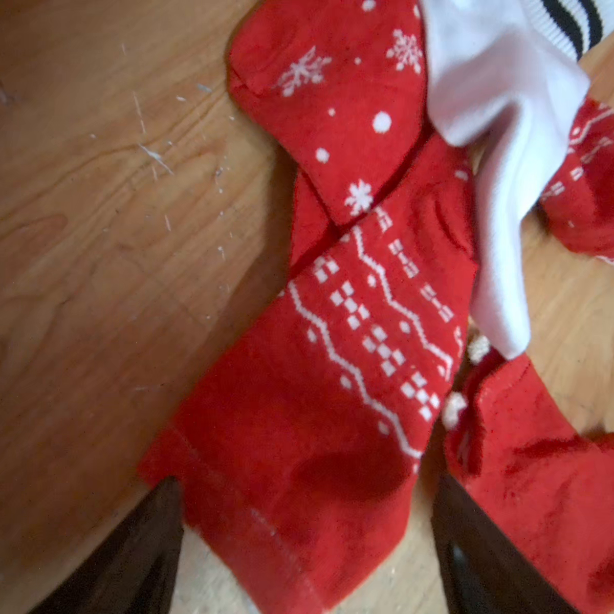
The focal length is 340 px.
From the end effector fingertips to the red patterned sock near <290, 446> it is 0.5 inches.
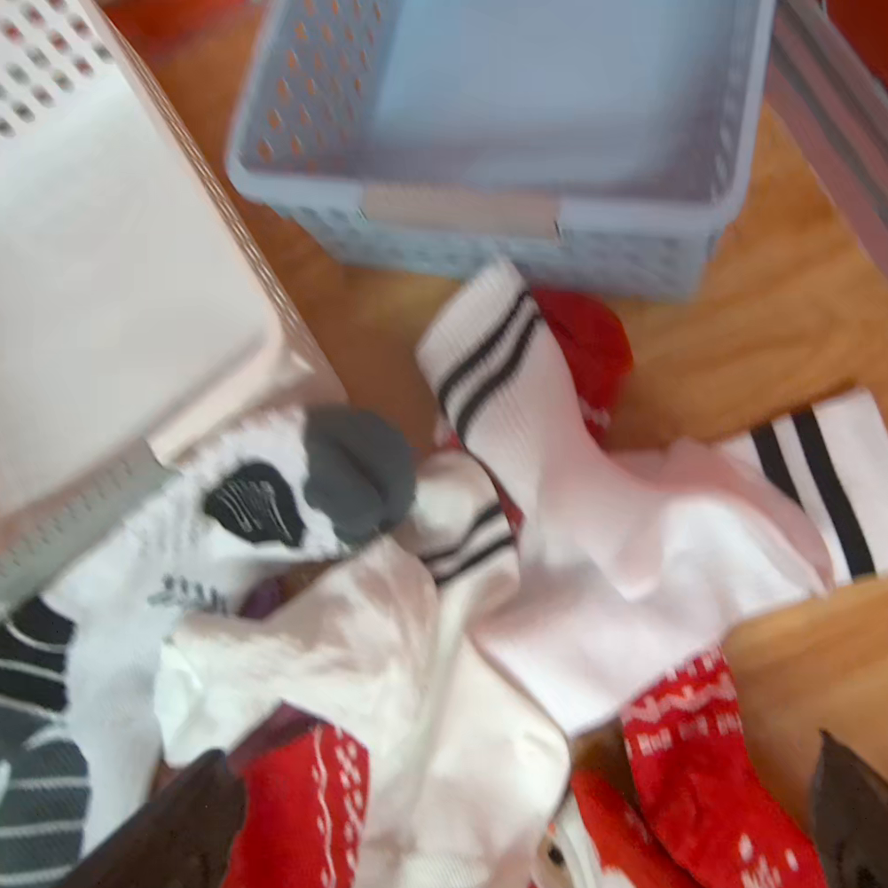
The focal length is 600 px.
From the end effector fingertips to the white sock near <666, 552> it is 6.5 inches.
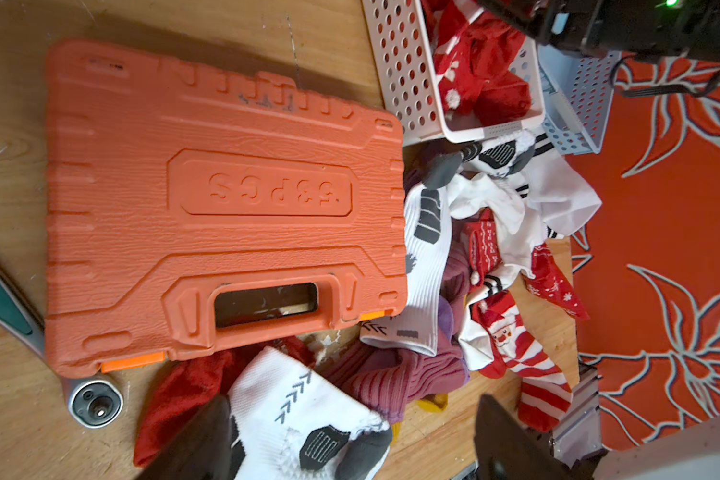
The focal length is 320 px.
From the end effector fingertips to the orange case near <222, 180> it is 7.0 inches.
